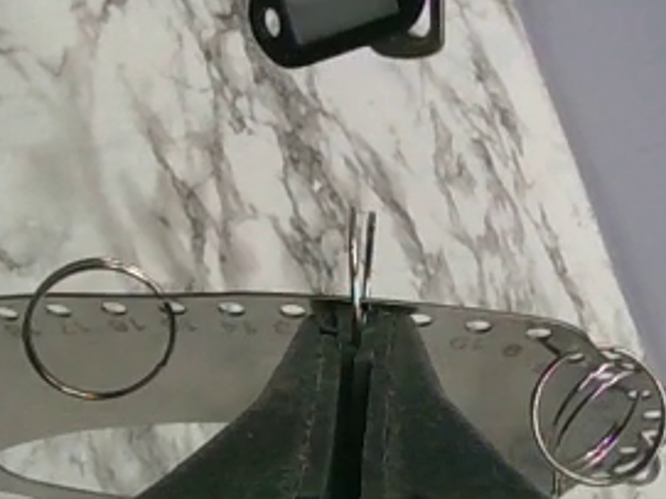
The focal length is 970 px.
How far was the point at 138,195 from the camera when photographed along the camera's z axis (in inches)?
18.24

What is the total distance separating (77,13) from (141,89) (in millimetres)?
47

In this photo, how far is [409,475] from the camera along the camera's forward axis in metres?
0.08

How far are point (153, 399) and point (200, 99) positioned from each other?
34.8 centimetres

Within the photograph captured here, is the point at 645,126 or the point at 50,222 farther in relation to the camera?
the point at 645,126

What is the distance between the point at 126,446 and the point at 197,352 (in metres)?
0.25

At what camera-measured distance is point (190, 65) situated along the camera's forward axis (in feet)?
1.70

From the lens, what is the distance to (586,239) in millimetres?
743

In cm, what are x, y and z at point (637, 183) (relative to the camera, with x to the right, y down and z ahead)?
(24.5, -5.3, 75.8)

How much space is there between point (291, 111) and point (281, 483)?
0.49 metres

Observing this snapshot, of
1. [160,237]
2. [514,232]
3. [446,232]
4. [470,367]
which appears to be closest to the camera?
[470,367]

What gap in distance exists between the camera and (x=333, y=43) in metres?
0.18

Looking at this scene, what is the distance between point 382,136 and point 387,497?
54.0 cm

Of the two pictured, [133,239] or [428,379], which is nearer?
[428,379]

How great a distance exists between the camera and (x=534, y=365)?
0.16 metres

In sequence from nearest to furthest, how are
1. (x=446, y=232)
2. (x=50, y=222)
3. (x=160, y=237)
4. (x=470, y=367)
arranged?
(x=470, y=367) → (x=50, y=222) → (x=160, y=237) → (x=446, y=232)

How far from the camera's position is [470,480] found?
3.24 inches

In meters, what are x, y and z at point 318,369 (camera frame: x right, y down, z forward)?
(-0.002, 0.014, 0.115)

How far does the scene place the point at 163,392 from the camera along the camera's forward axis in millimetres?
183

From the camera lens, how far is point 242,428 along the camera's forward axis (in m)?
0.10

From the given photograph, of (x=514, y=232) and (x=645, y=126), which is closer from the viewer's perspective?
(x=514, y=232)

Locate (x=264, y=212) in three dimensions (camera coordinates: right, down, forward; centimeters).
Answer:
(-3.6, -2.0, 51.6)

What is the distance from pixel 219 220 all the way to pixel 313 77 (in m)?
0.14
